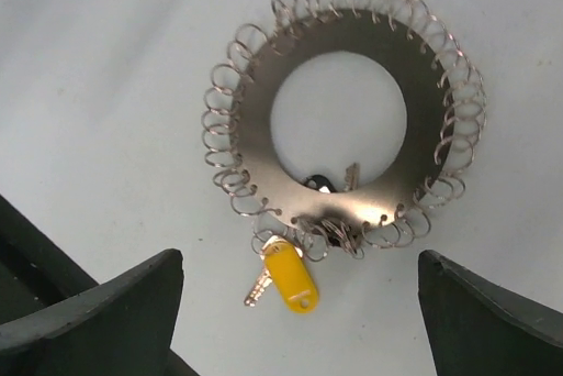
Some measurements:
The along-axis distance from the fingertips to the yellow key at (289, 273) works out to 2.3in.
